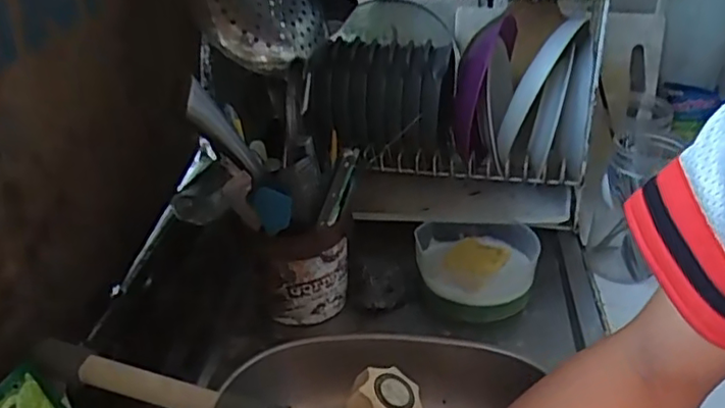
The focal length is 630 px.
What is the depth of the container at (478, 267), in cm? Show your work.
Opposite edges: (415, 256), (539, 256)
Physical span ~ 15.4 cm
Span in the image = 539 - 415 = 124 px
Distance = focal length * physical span / span in the image = 630 * 15.4 / 124 = 78.2 cm
